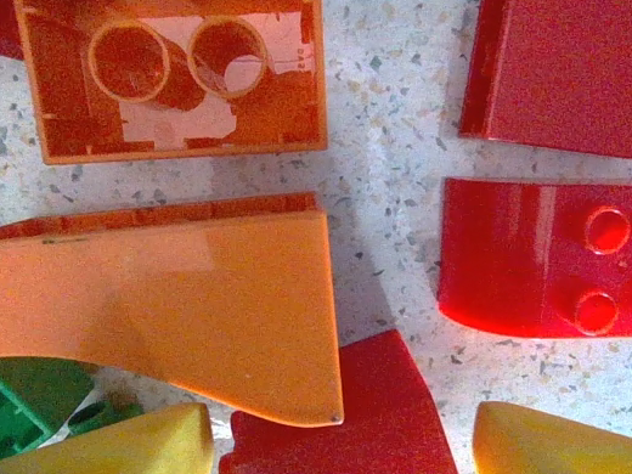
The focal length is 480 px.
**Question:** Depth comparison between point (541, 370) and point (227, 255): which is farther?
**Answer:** point (541, 370)

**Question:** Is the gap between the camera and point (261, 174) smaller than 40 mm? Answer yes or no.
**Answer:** no

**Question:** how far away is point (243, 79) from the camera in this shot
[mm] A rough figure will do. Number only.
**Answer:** 100

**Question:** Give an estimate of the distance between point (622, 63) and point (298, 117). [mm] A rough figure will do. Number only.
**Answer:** 63

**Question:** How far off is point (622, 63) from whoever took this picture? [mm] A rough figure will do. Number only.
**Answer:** 88

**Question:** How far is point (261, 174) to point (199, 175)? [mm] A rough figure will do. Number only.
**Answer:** 13

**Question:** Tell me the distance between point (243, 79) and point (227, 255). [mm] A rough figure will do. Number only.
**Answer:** 44

